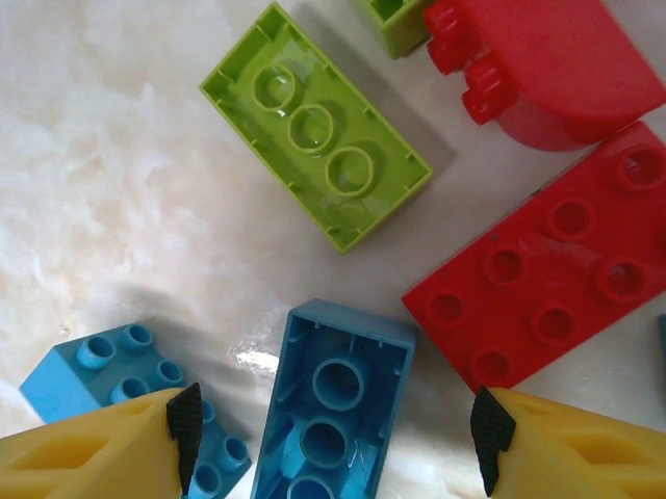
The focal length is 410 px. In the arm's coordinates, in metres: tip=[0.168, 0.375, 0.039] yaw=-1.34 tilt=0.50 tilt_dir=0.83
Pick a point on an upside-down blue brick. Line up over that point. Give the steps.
Upside-down blue brick: at (333, 405)
Spot straight below the gripper: (349, 389)
Gap right in the image ≈ -0.003 m
Gap up in the image ≈ -0.004 m
Image right, in the arm's axes = (cos(yaw), sin(yaw)) = (cos(-1.34), sin(-1.34)) = (0.229, -0.973)
Image up, in the arm's axes = (-sin(yaw), cos(yaw)) = (0.973, 0.229)
Move = gap right × image right + gap up × image up = -0.003 × (0.229, -0.973) + (-0.004) × (0.973, 0.229) = (-0.005, 0.002) m
Target = tip + move = (0.168, 0.375) + (-0.005, 0.002) = (0.163, 0.377) m
Length of the move = √((-0.005)² + 0.002²) = 0.005 m
Lined up before moving (within 0.02 m)? 0.005 < 0.02, so yes
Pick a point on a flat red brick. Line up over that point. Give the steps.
Flat red brick: at (552, 276)
Spot straight below the gripper: (349, 389)
Gap right in the image ≈ 0.047 m
Gap up in the image ≈ 0.030 m
Image right, in the arm's axes = (cos(yaw), sin(yaw)) = (cos(-1.34), sin(-1.34)) = (0.229, -0.973)
Image up, in the arm's axes = (-sin(yaw), cos(yaw)) = (0.973, 0.229)
Move = gap right × image right + gap up × image up = 0.047 × (0.229, -0.973) + 0.030 × (0.973, 0.229) = (0.040, -0.039) m
Target = tip + move = (0.168, 0.375) + (0.040, -0.039) = (0.208, 0.336) m
Length of the move = √(0.040² + (-0.039)²) = 0.056 m
Lined up before moving (within 0.02 m)? 0.056 ≥ 0.02, so no
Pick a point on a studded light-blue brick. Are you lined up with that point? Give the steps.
Studded light-blue brick: at (114, 364)
Spot straight below the gripper: (349, 389)
Gap right in the image ≈ -0.073 m
Gap up in the image ≈ 0.001 m
Image right, in the arm's axes = (cos(yaw), sin(yaw)) = (cos(-1.34), sin(-1.34)) = (0.229, -0.973)
Image up, in the arm's axes = (-sin(yaw), cos(yaw)) = (0.973, 0.229)
Move = gap right × image right + gap up × image up = -0.073 × (0.229, -0.973) + 0.001 × (0.973, 0.229) = (-0.016, 0.071) m
Target = tip + move = (0.168, 0.375) + (-0.016, 0.071) = (0.152, 0.446) m
Length of the move = √((-0.016)² + 0.071²) = 0.073 m
Lined up (within 0.02 m)? 0.073 ≥ 0.02, so no
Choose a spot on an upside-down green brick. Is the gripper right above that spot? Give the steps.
Upside-down green brick: at (315, 140)
Spot straight below the gripper: (349, 389)
Gap right in the image ≈ -0.011 m
Gap up in the image ≈ 0.065 m
Image right, in the arm's axes = (cos(yaw), sin(yaw)) = (cos(-1.34), sin(-1.34)) = (0.229, -0.973)
Image up, in the arm's axes = (-sin(yaw), cos(yaw)) = (0.973, 0.229)
Move = gap right × image right + gap up × image up = -0.011 × (0.229, -0.973) + 0.065 × (0.973, 0.229) = (0.061, 0.026) m
Target = tip + move = (0.168, 0.375) + (0.061, 0.026) = (0.229, 0.401) m
Length of the move = √(0.061² + 0.026²) = 0.066 m
Lined up (within 0.02 m)? 0.066 ≥ 0.02, so no
